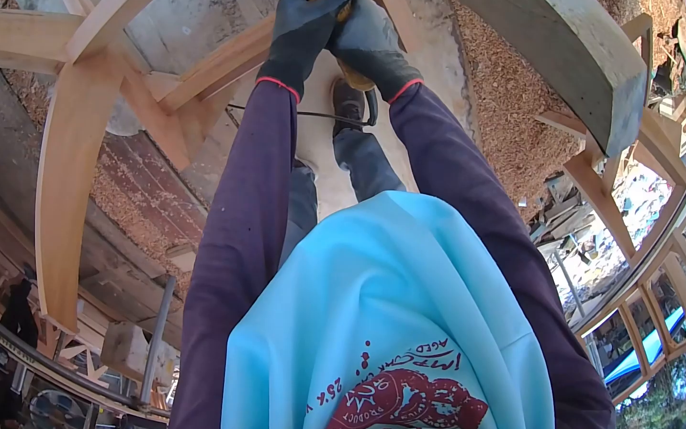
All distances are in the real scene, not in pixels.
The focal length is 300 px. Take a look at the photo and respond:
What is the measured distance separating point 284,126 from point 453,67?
815mm

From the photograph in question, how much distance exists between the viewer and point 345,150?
82.7 centimetres

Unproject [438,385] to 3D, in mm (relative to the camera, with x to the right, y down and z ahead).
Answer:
(57, 99, 144)

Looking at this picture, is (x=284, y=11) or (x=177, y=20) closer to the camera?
(x=284, y=11)

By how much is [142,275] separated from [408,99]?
1.58 m

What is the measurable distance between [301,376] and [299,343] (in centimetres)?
2.3

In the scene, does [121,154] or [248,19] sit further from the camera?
[121,154]

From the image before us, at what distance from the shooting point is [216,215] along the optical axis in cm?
25.8

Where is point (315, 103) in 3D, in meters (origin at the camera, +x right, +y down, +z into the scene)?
(-0.085, -0.358, 0.903)

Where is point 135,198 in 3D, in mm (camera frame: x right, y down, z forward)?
(-880, -49, 1032)

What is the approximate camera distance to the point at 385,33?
29.4 cm

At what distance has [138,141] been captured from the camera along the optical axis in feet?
2.78

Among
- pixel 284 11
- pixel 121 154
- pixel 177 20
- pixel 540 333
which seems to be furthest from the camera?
pixel 121 154

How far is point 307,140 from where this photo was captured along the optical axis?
3.334 feet

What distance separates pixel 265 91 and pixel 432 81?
77.1 cm

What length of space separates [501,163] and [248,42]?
122.6 centimetres

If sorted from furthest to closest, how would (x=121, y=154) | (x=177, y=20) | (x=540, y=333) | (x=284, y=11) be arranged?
(x=121, y=154) > (x=177, y=20) > (x=284, y=11) > (x=540, y=333)

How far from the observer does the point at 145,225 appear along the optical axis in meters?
1.15

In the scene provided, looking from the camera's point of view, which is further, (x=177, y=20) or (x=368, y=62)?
(x=177, y=20)

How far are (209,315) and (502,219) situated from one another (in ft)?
0.95

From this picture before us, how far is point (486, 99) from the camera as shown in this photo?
98.7 centimetres

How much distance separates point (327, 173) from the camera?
109.1 cm

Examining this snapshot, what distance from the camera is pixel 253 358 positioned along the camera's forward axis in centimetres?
16.7
